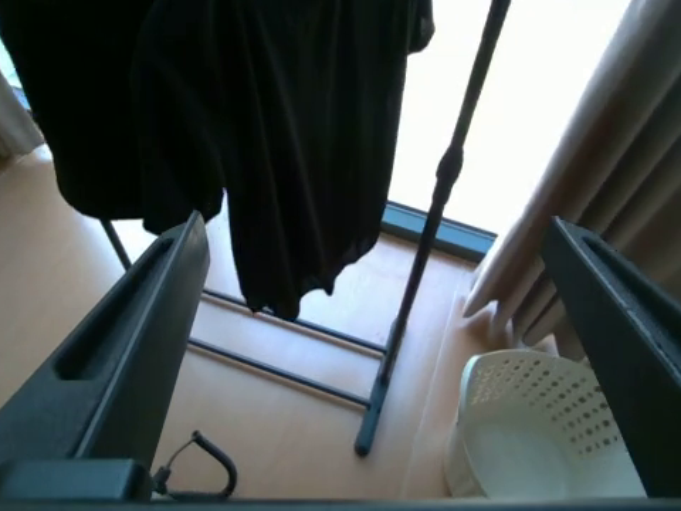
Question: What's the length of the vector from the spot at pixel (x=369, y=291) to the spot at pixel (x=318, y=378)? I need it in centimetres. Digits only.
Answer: 30.2

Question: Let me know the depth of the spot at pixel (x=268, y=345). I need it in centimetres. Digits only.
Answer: 127.3

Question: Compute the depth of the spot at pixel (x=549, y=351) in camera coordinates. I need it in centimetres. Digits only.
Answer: 133.1

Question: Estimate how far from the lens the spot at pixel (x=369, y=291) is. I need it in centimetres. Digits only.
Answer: 137.5

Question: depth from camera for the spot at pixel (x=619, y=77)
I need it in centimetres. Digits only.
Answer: 73.9

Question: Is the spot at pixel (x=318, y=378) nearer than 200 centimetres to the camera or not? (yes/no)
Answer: Yes.

